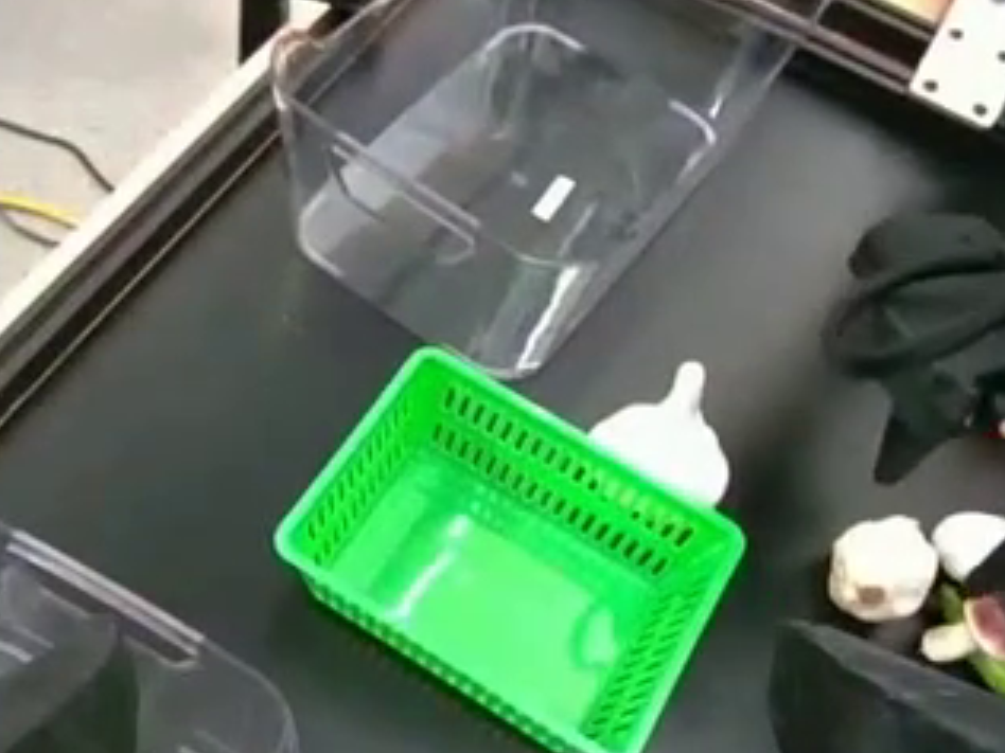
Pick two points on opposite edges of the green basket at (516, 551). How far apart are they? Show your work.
Actual size ≈ 11.5 cm
Edges: (438, 675), (580, 434)
Apparent size = √((580 - 438)² + (675 - 434)²) = 280 px
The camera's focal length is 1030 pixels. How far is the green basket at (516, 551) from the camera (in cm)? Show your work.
Distance = focal length · actual size / apparent size = 1030 · 11.5 / 280 = 42.3 cm
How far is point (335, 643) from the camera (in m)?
0.428
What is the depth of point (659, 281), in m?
0.529
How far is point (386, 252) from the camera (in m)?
0.462
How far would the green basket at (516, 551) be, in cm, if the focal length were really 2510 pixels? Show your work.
Distance = focal length · actual size / apparent size = 2510 · 11.5 / 280 = 103.1 cm
